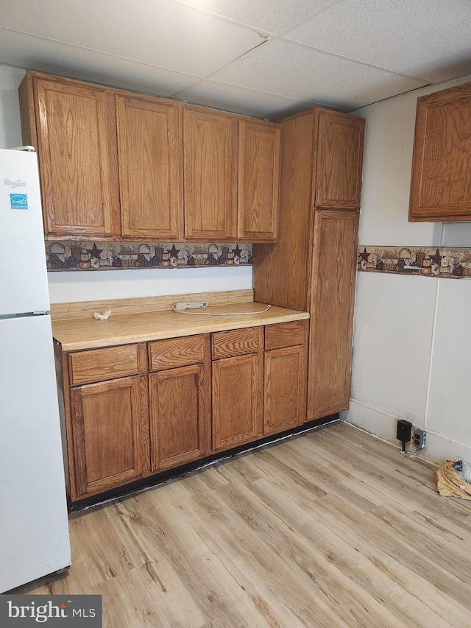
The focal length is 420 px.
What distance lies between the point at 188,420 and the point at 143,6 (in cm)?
200

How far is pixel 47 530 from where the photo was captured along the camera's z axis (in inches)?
66.1

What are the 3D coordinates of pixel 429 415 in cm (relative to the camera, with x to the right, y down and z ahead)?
(124, 65, 265)

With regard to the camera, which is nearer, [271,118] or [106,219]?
[106,219]

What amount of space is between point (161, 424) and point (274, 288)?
4.35ft

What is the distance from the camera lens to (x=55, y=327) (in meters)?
2.34

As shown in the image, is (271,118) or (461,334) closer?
(461,334)

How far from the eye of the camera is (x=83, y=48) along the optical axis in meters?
1.96

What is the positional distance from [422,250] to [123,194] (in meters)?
1.84

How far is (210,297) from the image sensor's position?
3092 mm

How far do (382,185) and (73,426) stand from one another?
7.93ft

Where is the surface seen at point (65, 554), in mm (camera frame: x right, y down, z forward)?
(-712, 1002, 1733)

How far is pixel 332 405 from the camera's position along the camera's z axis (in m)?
3.10

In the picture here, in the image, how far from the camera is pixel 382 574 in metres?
1.80

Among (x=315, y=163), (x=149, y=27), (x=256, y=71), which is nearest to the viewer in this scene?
(x=149, y=27)

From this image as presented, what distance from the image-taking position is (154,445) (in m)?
2.33

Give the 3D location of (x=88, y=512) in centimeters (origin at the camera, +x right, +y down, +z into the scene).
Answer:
(-77, 104, 218)

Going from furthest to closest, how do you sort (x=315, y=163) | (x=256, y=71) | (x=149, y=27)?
1. (x=315, y=163)
2. (x=256, y=71)
3. (x=149, y=27)

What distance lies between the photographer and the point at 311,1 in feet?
5.17

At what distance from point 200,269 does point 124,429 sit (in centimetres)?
129

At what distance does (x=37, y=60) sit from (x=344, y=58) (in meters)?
1.55

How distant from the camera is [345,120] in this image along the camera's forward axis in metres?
2.75
